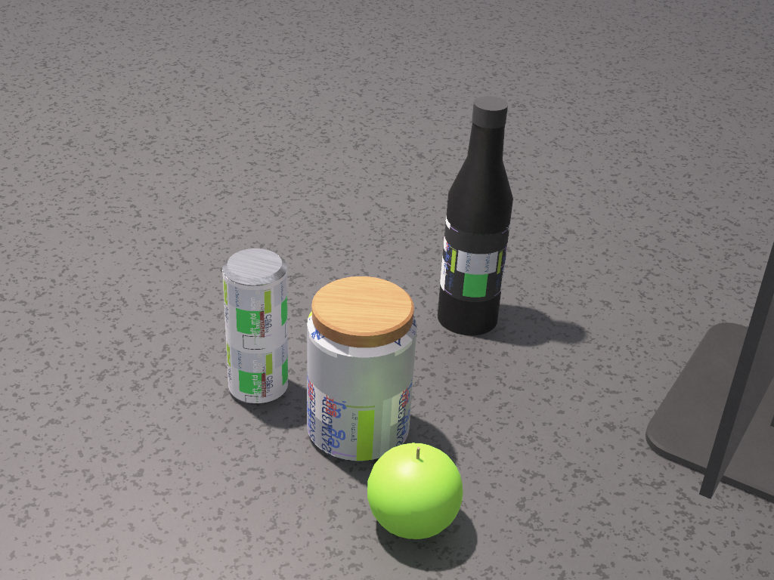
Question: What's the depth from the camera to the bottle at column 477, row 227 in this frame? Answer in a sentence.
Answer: It's roughly 961 millimeters from the lens.

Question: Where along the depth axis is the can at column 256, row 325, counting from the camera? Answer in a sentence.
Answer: It's roughly 878 millimeters from the lens.

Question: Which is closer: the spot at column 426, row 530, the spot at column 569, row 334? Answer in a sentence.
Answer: I'd say the spot at column 426, row 530.

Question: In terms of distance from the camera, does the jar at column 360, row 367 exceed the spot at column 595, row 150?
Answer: No

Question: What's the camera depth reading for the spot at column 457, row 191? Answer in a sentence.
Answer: The spot at column 457, row 191 sits about 960 millimeters away.

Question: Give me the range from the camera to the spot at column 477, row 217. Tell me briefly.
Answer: Roughly 955 millimeters.

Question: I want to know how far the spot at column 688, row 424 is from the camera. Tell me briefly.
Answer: Estimated at 920 millimeters.

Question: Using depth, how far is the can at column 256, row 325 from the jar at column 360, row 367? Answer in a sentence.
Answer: It comes to 112 millimeters.

